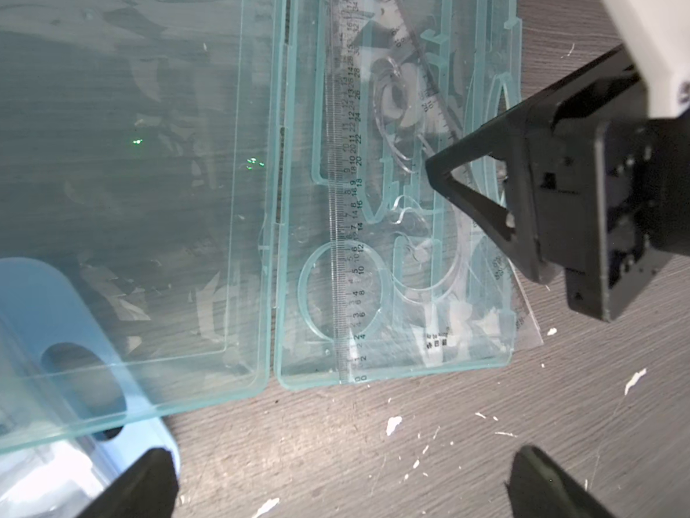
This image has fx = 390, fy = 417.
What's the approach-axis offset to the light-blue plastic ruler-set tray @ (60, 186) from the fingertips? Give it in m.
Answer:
0.08 m
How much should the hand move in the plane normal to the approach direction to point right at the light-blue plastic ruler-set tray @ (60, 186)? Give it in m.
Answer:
0.10 m left, 0.04 m up
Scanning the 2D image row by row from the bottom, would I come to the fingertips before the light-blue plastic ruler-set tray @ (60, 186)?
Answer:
yes
